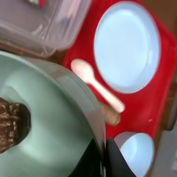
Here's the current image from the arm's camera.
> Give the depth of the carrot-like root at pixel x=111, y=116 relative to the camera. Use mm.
309
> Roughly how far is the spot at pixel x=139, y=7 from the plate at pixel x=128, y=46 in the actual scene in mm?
85
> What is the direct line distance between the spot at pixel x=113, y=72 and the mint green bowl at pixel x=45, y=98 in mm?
230
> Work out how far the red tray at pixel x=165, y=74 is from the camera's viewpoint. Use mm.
425
